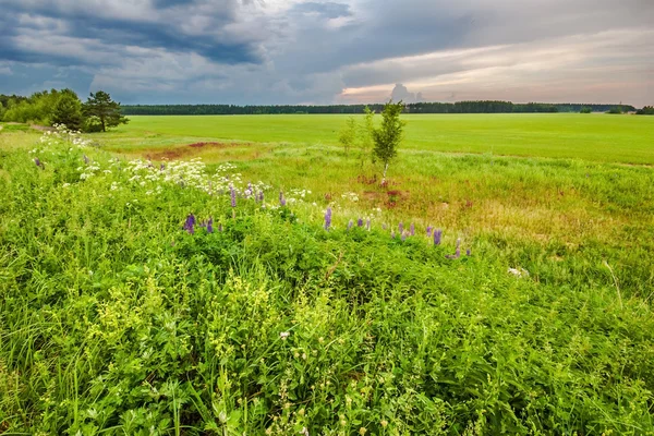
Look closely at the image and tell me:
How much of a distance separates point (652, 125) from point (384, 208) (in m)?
83.9

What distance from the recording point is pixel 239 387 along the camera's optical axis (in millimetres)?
2109

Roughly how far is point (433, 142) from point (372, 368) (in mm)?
45358

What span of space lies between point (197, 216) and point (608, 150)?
41.7 m

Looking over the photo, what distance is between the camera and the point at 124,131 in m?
65.8

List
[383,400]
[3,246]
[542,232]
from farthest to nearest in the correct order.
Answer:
[542,232] → [3,246] → [383,400]

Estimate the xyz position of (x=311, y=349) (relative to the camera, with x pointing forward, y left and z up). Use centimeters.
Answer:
(248, 12, -101)

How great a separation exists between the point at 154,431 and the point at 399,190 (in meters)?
15.2

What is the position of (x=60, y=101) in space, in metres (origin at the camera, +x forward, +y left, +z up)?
(54.53, 44.98, 19.59)

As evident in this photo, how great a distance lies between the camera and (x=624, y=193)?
47.1ft

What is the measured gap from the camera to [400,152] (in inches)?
1150

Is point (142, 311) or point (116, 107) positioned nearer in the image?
point (142, 311)

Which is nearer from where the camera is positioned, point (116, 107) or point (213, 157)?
point (213, 157)

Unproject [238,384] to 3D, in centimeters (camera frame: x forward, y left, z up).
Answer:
(211, 58, -109)

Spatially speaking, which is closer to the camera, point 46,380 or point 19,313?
point 46,380

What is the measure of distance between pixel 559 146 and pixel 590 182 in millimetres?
27671

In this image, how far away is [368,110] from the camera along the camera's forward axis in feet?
69.1

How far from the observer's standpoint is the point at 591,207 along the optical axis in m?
12.8

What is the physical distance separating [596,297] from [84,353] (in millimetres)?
6079

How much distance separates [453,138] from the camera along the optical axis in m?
49.5

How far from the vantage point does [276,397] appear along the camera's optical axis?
89.8 inches

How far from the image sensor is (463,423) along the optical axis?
2.19m

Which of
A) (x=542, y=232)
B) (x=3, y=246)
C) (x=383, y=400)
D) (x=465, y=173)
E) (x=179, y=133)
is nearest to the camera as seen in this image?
(x=383, y=400)
